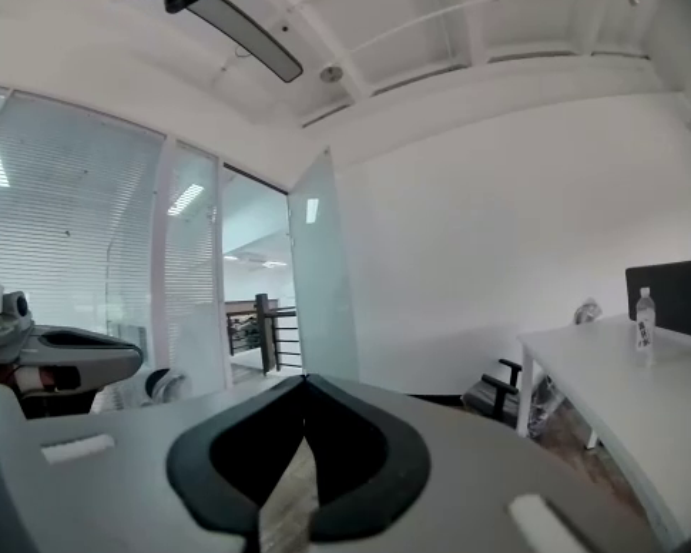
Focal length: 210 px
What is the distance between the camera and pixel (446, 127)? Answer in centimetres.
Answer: Around 176.4cm.
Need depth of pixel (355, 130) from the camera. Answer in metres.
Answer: It's roughly 2.163m from the lens.
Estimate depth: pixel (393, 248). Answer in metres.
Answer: Maybe 1.865m.
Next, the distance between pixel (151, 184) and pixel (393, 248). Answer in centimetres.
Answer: The distance is about 184.1cm.
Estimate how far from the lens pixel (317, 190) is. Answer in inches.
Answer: 63.7in or so.
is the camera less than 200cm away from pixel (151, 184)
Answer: Yes
